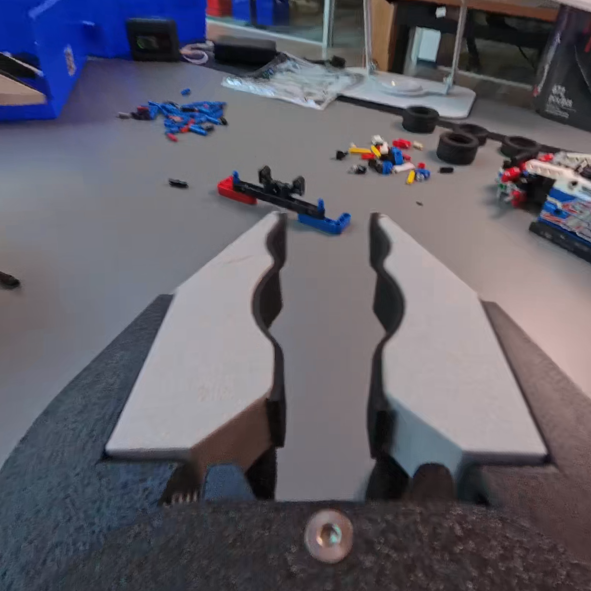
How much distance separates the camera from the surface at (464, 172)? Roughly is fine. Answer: Roughly 40cm
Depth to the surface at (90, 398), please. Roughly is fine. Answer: Roughly 8cm
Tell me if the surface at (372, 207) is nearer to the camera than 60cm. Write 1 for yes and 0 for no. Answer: 1
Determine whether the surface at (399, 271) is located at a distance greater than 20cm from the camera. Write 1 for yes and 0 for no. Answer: 0
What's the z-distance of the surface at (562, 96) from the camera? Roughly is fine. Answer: Roughly 51cm
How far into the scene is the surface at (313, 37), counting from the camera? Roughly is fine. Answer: Roughly 407cm
